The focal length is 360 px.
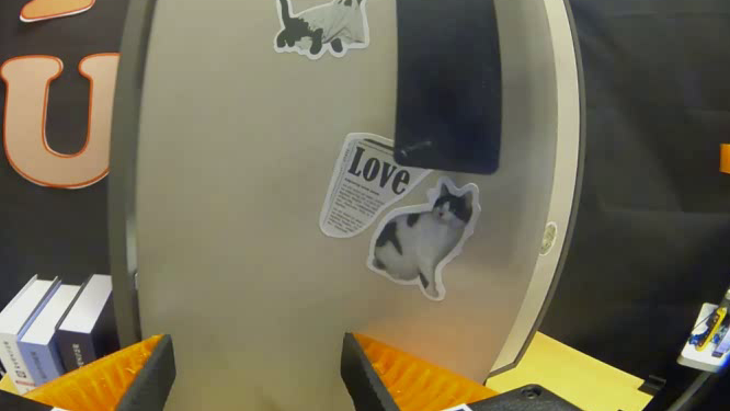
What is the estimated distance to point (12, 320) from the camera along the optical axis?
0.652 ft

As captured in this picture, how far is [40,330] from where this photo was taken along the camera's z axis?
0.702ft

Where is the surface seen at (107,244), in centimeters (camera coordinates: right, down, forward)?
(-56.3, 11.7, 64.0)

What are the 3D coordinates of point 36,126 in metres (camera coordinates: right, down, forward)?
(-0.667, -0.176, 0.482)

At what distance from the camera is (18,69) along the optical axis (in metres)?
0.415

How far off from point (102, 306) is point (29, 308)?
9.1 centimetres

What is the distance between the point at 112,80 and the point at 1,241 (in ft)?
1.713

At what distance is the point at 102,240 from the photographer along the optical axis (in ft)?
2.069

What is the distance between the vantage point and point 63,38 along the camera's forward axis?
0.455 meters

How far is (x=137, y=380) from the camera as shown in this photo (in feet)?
0.294

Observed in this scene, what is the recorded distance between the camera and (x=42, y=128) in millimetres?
491

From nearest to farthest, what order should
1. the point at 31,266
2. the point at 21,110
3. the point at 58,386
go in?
1. the point at 58,386
2. the point at 21,110
3. the point at 31,266

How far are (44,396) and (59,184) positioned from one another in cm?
74.0

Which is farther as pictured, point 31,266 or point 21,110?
point 31,266

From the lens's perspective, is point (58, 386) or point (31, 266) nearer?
point (58, 386)

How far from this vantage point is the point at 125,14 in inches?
20.28

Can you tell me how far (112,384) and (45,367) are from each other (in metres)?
0.268

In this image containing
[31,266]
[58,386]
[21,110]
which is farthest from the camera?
[31,266]

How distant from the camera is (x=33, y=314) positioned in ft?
0.757

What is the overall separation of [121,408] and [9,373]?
1.088ft

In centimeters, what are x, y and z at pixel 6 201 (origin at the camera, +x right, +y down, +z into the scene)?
(-76.9, 1.4, 47.8)

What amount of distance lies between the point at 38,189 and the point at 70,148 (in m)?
0.134
